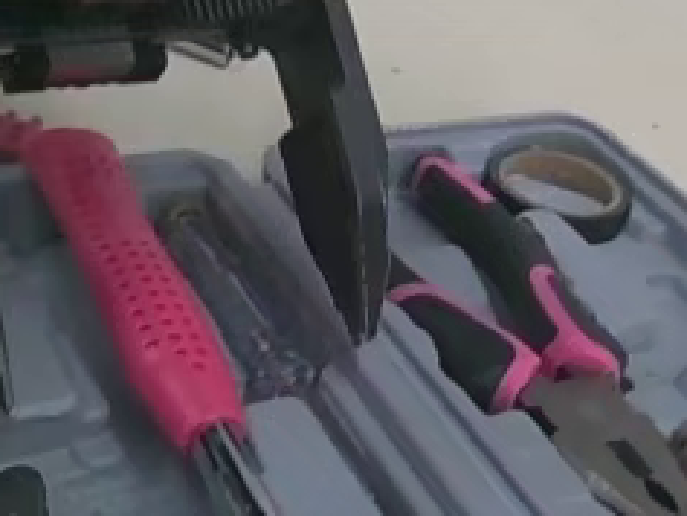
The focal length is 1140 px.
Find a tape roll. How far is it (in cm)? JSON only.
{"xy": [558, 181], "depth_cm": 34.2}
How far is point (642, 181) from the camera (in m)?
0.338
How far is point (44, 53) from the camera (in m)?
0.220
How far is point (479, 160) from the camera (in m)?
0.336
